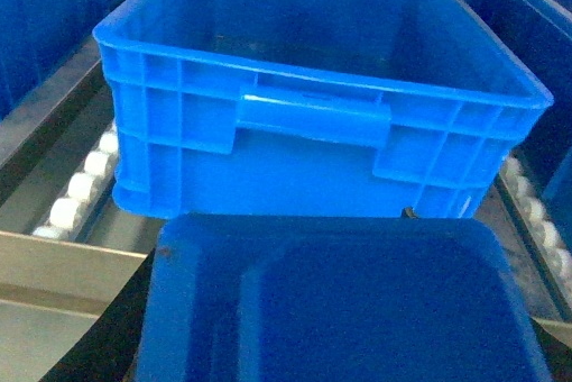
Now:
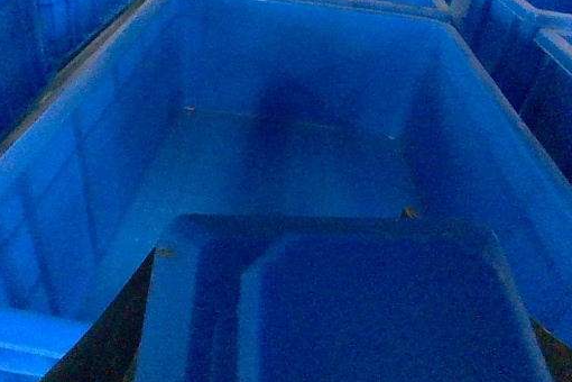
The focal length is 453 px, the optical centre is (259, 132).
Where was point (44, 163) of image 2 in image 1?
[148, 11]
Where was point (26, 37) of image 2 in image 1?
out of view
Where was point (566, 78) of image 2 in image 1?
out of view
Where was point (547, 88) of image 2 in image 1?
[503, 10]
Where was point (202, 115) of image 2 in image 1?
[230, 40]
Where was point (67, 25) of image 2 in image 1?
out of view
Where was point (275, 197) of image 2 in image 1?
hidden
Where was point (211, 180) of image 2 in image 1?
hidden
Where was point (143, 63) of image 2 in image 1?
out of view
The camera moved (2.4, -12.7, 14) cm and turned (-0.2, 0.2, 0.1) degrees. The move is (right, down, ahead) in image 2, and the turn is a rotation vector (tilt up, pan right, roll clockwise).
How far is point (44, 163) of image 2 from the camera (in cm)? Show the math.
Same point in image 1: (148, 11)
Lens distortion: small
Without the rotation = (148, 11) rotated by (0.2, -0.2, -0.1) degrees = (146, 9)
Disparity in y = 9 - 163 = -154 px
Pixels from centre = 9 - 132 = -123 px
Depth = (focal length × move down - pixels from centre × move ahead) / disparity = (453 × (-12.7) - (-123) × 14) / (-154) = (-5753.1 - (-1722)) / (-154) = -4031.1 / (-154) = 26.2 cm
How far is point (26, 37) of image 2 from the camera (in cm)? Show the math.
Same point in image 1: out of view, so can't triangulate
Estimated depth ≈ 54.7 cm
